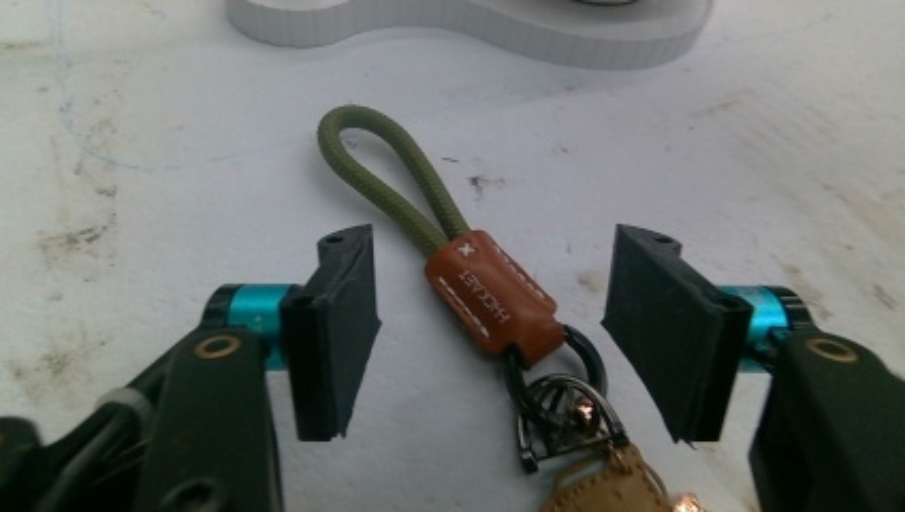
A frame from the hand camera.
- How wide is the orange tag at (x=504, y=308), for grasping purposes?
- 2.2 cm
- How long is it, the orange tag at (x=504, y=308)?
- 4.0 cm
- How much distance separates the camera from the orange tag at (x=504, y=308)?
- 11.7 cm
